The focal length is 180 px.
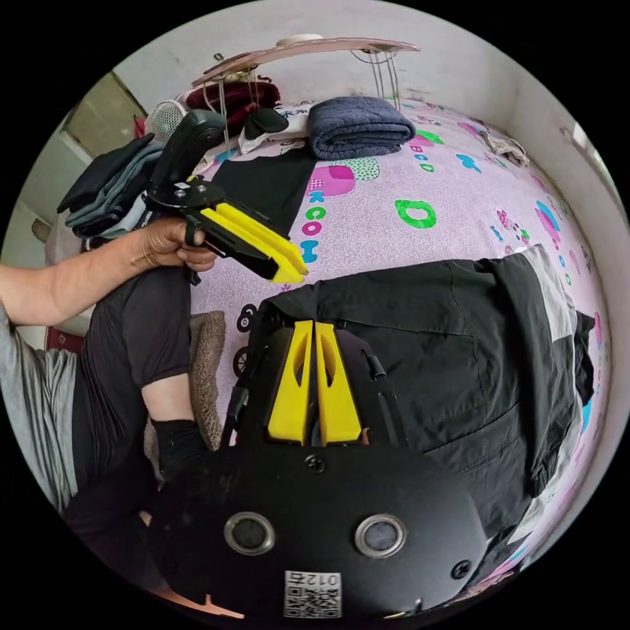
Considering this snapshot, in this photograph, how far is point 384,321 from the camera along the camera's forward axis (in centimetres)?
43.4

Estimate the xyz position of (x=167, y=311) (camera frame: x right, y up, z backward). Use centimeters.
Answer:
(-37.9, 2.7, -39.0)

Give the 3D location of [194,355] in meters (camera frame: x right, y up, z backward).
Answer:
(-0.344, -0.097, -0.465)

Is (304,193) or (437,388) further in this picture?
(304,193)

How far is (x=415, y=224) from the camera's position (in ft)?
1.650

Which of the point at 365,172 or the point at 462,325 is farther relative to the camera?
the point at 365,172

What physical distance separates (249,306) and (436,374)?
1.733 ft

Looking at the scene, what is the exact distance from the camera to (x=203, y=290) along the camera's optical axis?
1.885ft

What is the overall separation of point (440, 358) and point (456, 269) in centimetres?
23.6

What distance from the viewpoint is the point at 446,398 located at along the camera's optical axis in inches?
14.14

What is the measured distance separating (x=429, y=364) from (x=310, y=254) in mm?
445

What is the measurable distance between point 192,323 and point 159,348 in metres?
0.160

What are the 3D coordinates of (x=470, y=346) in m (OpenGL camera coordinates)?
(0.402, -0.062, -0.368)

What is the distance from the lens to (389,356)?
1.358 feet

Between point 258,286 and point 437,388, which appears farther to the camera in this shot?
point 258,286

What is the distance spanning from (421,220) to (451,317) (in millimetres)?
346

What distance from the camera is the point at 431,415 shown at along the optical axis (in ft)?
1.177

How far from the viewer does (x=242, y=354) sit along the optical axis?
1.560 feet

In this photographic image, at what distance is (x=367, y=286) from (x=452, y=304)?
233 mm

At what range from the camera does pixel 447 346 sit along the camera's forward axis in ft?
1.268

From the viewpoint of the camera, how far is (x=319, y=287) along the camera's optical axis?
47.8cm
